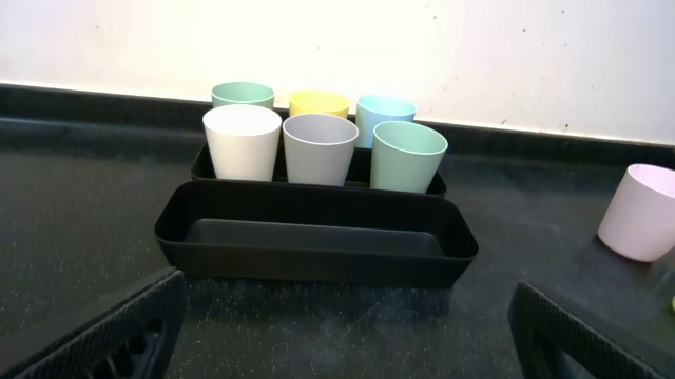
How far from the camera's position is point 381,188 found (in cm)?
34.9

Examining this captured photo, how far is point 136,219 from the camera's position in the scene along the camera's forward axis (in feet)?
1.078

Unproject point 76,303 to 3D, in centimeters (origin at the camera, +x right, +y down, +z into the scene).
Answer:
(-18.4, 8.2, 24.6)

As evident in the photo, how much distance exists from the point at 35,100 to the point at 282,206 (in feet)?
1.276

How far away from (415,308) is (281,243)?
13.2 centimetres

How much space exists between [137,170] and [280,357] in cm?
29.0

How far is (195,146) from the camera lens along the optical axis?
45.4 cm

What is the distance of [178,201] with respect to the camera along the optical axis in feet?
1.008

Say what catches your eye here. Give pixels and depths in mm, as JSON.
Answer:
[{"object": "black tray", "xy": [314, 234], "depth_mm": 336}, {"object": "pink cup", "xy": [641, 212], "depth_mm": 349}]

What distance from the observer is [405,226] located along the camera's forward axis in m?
0.347

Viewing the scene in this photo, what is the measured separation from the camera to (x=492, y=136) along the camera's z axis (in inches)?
19.38

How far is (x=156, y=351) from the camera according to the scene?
8.5 cm

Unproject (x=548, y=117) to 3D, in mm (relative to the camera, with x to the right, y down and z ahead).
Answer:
(319, -107, 495)

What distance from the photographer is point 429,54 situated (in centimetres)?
43.6

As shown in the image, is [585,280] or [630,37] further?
[630,37]

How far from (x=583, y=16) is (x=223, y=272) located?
516 mm

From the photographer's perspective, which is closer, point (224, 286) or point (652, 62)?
point (224, 286)

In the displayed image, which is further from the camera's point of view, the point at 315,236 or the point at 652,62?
the point at 652,62
